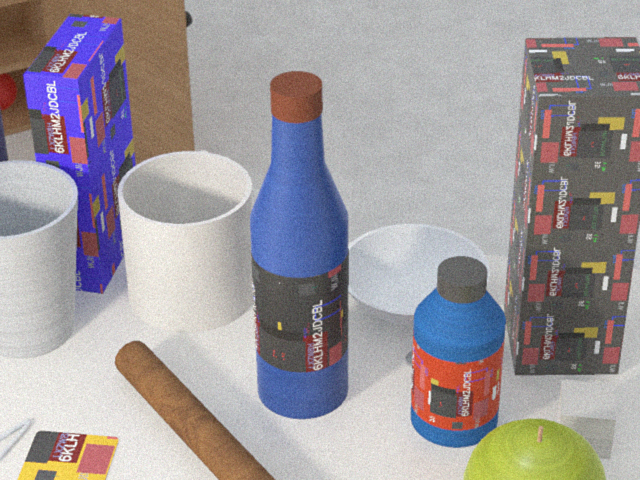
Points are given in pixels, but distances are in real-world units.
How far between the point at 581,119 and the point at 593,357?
185mm

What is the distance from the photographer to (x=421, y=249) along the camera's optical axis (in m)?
1.093

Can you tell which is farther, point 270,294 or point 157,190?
point 157,190

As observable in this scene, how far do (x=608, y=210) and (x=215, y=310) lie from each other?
11.06 inches

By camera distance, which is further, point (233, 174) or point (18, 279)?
point (233, 174)

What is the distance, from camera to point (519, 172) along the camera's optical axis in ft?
3.179

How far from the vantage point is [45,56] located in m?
1.001

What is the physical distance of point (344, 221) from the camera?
906 millimetres

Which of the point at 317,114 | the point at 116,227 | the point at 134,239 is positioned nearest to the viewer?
the point at 317,114

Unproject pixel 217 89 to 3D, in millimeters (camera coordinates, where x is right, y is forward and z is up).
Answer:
(-203, 2996, 298)

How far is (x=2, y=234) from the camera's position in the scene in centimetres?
104.1

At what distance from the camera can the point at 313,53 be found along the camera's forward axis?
3.110m

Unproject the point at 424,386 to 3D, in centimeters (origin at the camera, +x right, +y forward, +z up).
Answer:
(6.4, 93.2, -9.0)

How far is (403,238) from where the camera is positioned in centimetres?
109.4

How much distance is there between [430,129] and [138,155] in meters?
0.556

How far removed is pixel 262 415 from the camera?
0.976 meters

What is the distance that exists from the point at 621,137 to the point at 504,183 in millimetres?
1830
